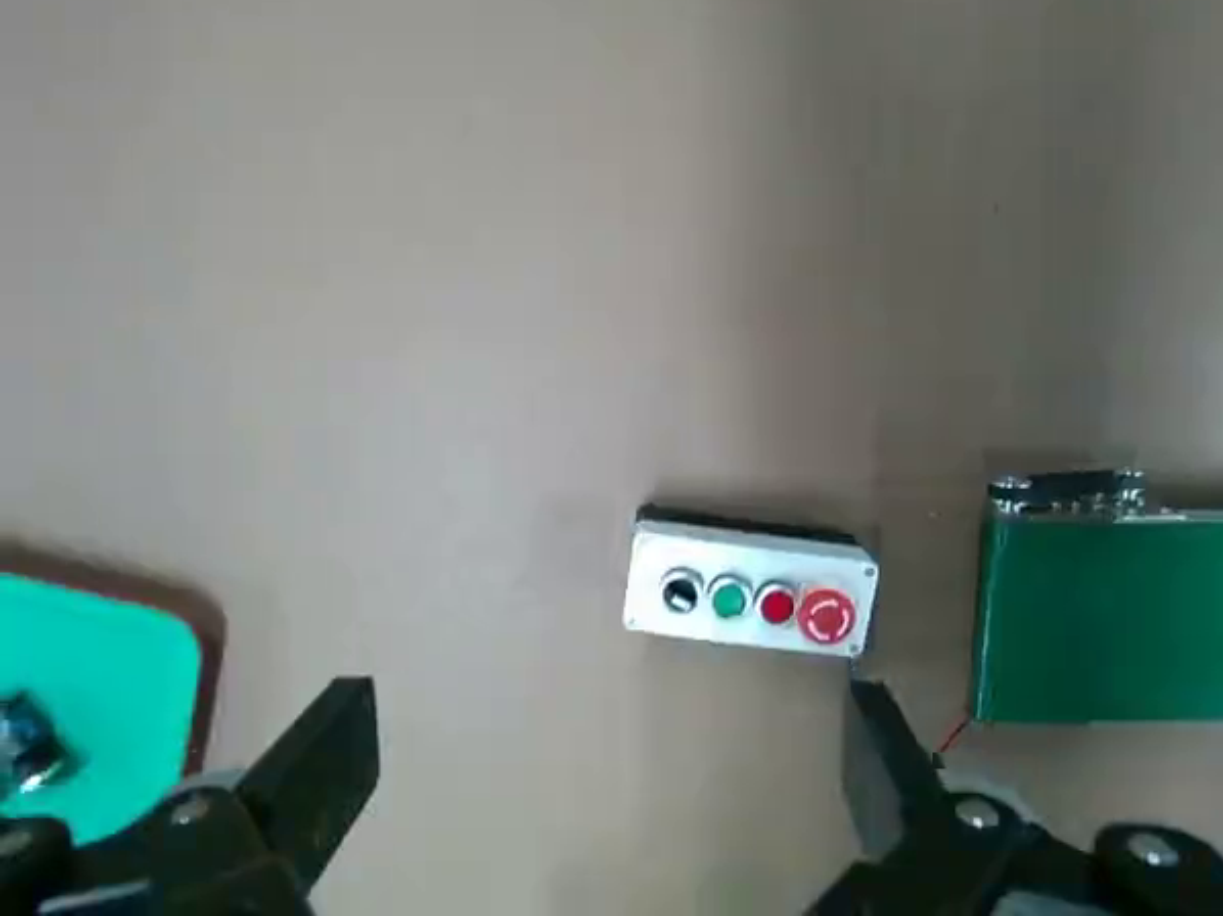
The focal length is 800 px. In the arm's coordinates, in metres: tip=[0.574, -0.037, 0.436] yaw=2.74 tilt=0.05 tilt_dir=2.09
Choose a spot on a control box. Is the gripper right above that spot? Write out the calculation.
Control box: at (749, 593)
Where the gripper would land: (634, 413)
Gap right in the picture ≈ 0.078 m
Gap up in the picture ≈ -0.115 m
Picture right, in the arm's axes = (cos(yaw), sin(yaw)) = (cos(2.74), sin(2.74)) = (-0.920, 0.391)
Picture up, in the arm's axes = (-sin(yaw), cos(yaw)) = (-0.391, -0.920)
Move = gap right × picture right + gap up × picture up = 0.078 × (-0.920, 0.391) + (-0.115) × (-0.391, -0.920) = (-0.027, 0.136) m
New position = tip + move = (0.574, -0.037) + (-0.027, 0.136) = (0.547, 0.099) m
Distance to move = √((-0.027)² + 0.136²) = 0.139 m
Lined up (within 0.02 m)? 0.139 ≥ 0.02, so no
